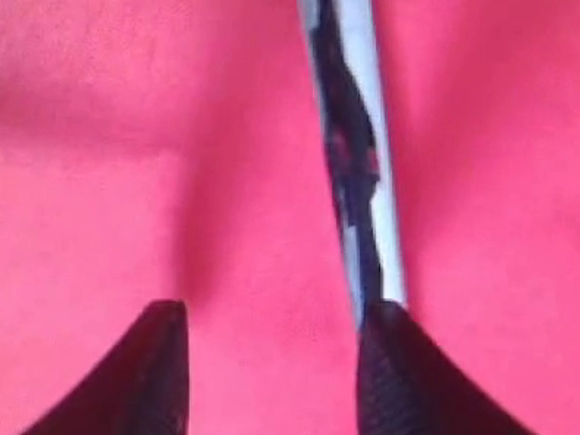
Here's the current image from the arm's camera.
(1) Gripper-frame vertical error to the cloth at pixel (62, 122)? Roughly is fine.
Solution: Go 37 mm up.
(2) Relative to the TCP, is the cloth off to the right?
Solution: no
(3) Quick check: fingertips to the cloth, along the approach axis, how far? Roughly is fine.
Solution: It's 10 mm.
